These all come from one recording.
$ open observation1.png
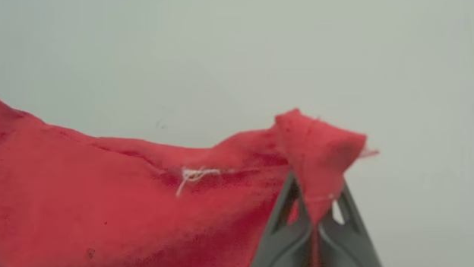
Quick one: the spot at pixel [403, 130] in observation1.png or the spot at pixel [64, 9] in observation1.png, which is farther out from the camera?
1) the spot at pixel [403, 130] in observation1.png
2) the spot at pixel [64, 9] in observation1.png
2
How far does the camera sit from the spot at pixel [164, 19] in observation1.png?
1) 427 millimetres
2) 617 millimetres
2
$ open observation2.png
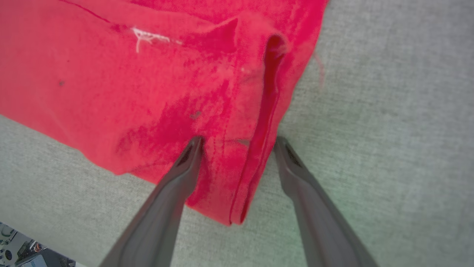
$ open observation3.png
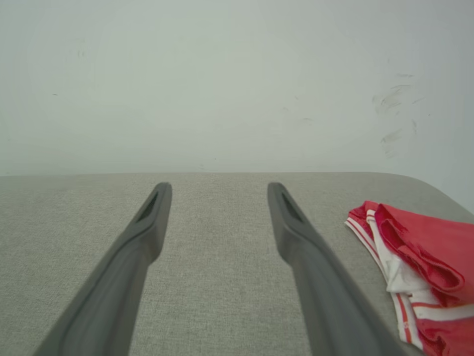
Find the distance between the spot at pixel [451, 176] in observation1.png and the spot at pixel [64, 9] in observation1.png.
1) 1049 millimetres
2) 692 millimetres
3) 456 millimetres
2
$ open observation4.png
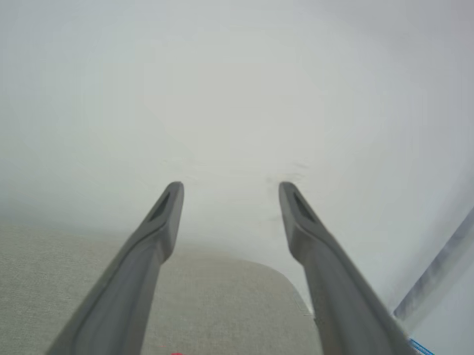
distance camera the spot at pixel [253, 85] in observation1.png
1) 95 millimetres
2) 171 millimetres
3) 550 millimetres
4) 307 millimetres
3
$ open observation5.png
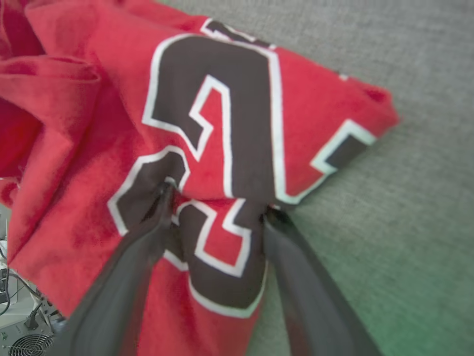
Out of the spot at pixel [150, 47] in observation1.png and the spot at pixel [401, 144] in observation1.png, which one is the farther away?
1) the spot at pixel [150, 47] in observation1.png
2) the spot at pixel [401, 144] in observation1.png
1
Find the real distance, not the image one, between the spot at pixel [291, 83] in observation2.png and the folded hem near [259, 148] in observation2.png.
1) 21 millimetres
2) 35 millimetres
2
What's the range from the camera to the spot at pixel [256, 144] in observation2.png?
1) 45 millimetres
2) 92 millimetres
2
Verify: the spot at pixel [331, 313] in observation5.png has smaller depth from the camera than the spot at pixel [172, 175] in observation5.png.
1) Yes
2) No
1
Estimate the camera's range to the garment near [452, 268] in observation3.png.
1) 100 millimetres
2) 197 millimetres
2
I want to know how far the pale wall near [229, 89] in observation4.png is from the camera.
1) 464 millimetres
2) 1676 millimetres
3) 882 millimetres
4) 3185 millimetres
1
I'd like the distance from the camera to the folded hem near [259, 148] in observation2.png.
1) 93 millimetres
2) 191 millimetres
1
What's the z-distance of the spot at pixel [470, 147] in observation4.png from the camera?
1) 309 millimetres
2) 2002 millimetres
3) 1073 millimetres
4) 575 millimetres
4
